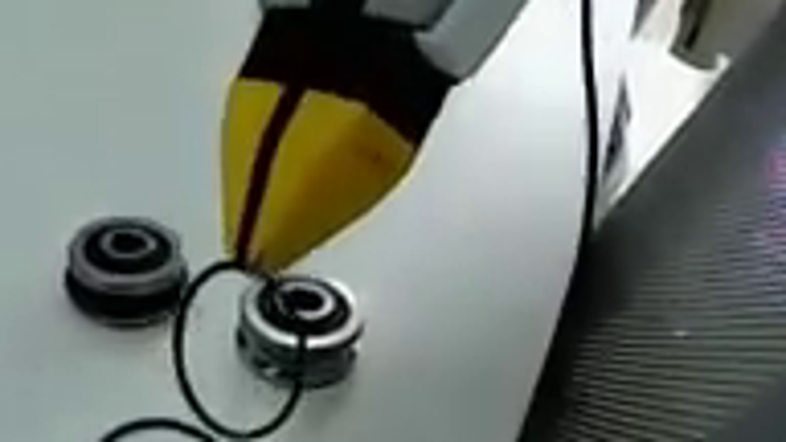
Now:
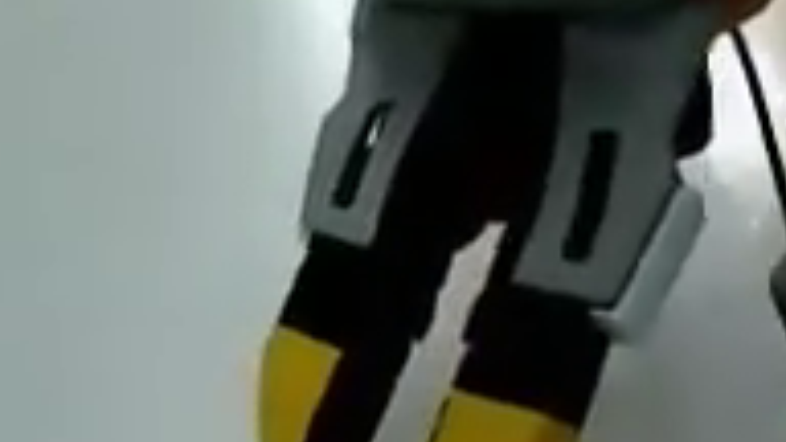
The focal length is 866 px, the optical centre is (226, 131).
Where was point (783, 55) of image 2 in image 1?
out of view
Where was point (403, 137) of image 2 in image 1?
moved
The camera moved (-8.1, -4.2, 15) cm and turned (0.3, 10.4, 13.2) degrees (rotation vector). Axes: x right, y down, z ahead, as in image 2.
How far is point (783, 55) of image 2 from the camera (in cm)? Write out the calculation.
Match in image 1: out of view, so can't triangulate
Estimated depth ≈ 246.7 cm
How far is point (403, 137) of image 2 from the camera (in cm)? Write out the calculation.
Match in image 1: it moved, so can't triangulate
Estimated depth ≈ 18.7 cm
